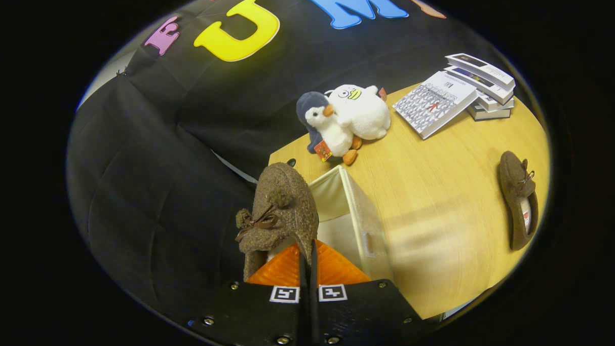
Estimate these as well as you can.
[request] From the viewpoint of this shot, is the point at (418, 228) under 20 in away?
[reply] yes
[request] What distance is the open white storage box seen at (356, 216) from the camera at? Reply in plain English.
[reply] From the viewpoint of this photo, the open white storage box seen at (356, 216) is 7.4 in away.
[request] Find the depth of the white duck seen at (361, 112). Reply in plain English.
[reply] In this image, the depth of the white duck seen at (361, 112) is roughly 15.1 in.
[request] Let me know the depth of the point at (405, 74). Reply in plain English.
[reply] The distance from the camera to the point at (405, 74) comes out to 16.5 in.
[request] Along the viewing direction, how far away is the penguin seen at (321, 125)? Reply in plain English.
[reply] The distance between the lens and the penguin seen at (321, 125) is 15.8 in.
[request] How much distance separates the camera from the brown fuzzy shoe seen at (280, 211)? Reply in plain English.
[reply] The z-distance from the camera to the brown fuzzy shoe seen at (280, 211) is 5.6 in.
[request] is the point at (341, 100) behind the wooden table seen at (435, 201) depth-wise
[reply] yes
